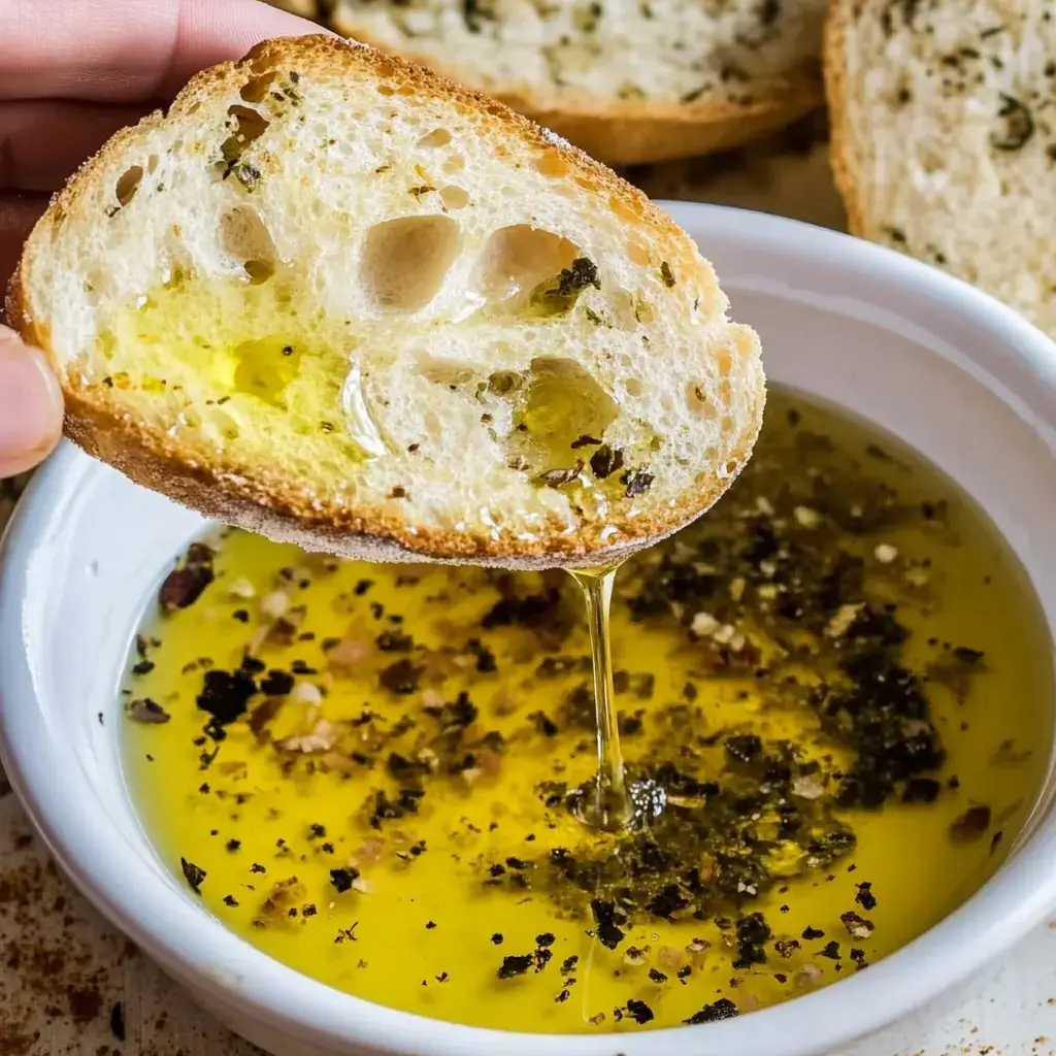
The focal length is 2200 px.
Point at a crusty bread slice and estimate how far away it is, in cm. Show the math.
Location: (389, 321)
Edges: (40, 226), (758, 422)
Size in the image = sqrt((758 - 40)^2 + (422 - 226)^2) = 744 px
Physical size: about 8.0 cm
Distance from the camera = focal length * physical size / size in the image = 2200 * 8.0 / 744 = 23.7 cm
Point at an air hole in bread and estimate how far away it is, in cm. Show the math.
Location: (553, 411)
Edges: (512, 464), (585, 367)
Size in the image = sqrt((585 - 512)^2 + (464 - 367)^2) = 121 px
Physical size: about 1.3 cm
Distance from the camera = focal length * physical size / size in the image = 2200 * 1.3 / 121 = 23.6 cm
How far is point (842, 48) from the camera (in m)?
0.322
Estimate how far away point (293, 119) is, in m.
0.238
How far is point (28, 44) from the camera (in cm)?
26.8
